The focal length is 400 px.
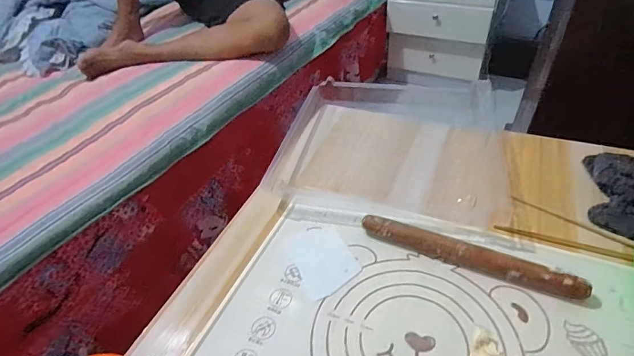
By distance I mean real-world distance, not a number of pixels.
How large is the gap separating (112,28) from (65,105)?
1.624 ft

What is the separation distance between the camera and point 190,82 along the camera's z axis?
1.09 metres

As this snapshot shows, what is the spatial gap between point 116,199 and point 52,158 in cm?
18.9

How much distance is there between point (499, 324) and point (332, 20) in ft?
4.08

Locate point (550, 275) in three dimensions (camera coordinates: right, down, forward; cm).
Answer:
(28.3, 11.8, 48.2)

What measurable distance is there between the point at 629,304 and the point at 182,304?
0.55 meters

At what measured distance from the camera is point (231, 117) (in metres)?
1.08

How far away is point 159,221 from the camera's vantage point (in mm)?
932

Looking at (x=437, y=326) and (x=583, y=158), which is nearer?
(x=437, y=326)

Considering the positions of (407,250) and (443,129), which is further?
(443,129)

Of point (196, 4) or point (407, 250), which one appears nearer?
point (407, 250)

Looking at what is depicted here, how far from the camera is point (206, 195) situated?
104.6 centimetres

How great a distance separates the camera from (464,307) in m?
0.49

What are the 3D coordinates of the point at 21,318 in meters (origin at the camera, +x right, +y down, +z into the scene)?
(-0.526, 0.250, 0.697)

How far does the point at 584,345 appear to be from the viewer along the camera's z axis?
44.2 centimetres

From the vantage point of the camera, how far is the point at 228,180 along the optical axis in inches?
43.31

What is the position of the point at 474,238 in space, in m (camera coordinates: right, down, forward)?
(0.222, 0.085, 0.559)

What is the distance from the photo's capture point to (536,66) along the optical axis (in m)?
1.13

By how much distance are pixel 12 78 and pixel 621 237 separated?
1.49 metres

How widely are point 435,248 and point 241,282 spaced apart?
267 millimetres

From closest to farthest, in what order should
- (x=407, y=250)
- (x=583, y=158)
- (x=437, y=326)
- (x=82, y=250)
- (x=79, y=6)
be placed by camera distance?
1. (x=437, y=326)
2. (x=407, y=250)
3. (x=583, y=158)
4. (x=82, y=250)
5. (x=79, y=6)

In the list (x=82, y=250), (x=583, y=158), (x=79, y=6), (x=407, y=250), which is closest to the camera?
(x=407, y=250)

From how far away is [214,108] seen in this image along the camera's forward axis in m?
1.03
